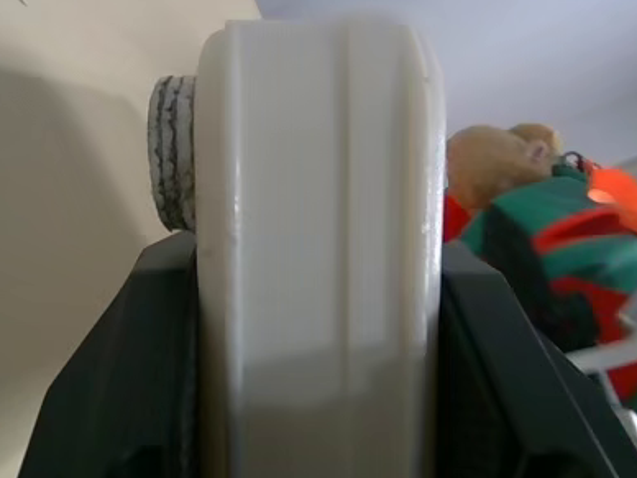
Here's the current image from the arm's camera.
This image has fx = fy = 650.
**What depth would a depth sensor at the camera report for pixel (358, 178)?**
approx. 0.070 m

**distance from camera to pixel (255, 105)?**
approx. 0.069 m

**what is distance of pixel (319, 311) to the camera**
approx. 0.069 m

